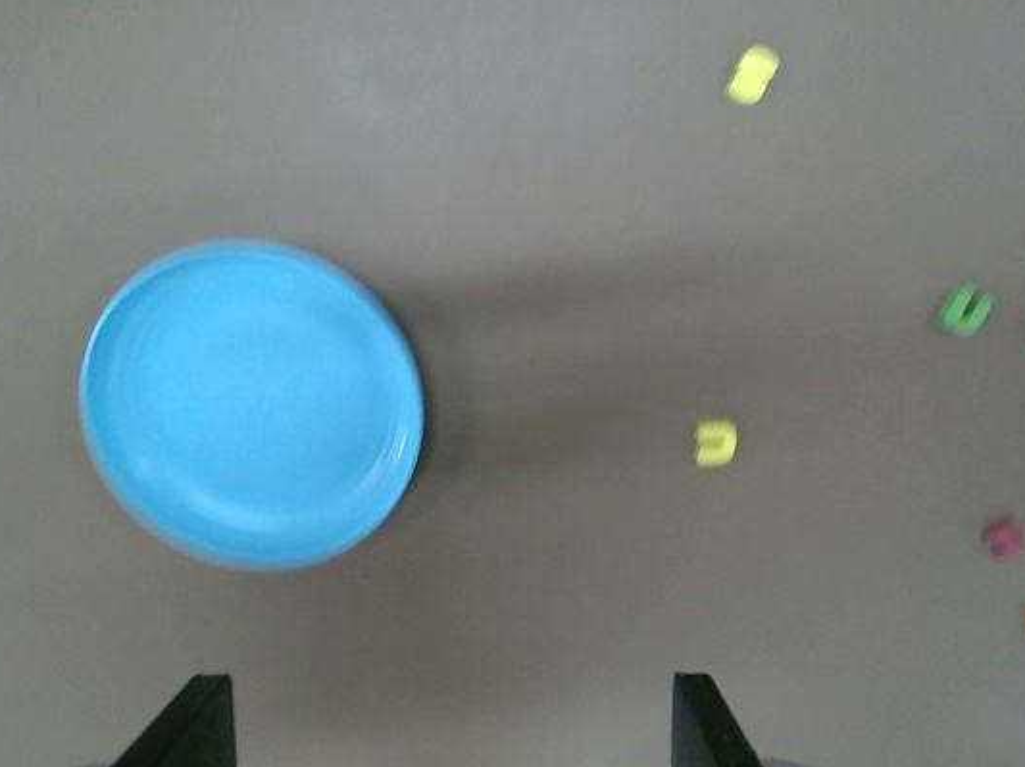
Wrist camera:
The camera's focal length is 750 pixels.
**Question:** Compared to 30 centimeters, is the blue plate wider?
**Answer:** No.

**Question:** What's the camera's distance to the blue plate? I need it in cm. Tell me briefly.
**Answer:** Maybe 45 centimeters.

